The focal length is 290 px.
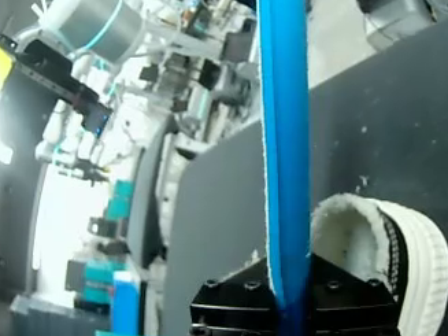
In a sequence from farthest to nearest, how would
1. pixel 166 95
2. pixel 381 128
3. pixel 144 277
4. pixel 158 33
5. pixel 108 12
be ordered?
pixel 166 95, pixel 158 33, pixel 144 277, pixel 108 12, pixel 381 128

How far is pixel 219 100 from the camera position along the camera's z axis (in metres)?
2.360

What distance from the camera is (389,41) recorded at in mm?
754

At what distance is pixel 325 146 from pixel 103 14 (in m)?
0.385

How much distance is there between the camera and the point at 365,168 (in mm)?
178

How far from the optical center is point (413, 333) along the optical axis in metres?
0.088

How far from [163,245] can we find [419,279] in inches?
48.81

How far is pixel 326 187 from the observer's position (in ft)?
0.691

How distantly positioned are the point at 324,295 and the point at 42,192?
475.3 centimetres

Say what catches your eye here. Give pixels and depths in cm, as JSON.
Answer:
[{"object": "insole", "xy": [284, 130], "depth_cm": 6.6}]

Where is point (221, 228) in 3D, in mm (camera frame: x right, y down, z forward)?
(-5, 81, 386)

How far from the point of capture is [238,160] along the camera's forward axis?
38.7cm

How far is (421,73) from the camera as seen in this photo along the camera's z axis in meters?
0.145

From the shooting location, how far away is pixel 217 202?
0.425 metres

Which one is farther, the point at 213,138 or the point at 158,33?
the point at 213,138

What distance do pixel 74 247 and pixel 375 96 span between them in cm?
455.6

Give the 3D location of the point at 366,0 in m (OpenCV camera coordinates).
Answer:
(0.429, -0.540, 0.732)

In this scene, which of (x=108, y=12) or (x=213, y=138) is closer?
(x=108, y=12)
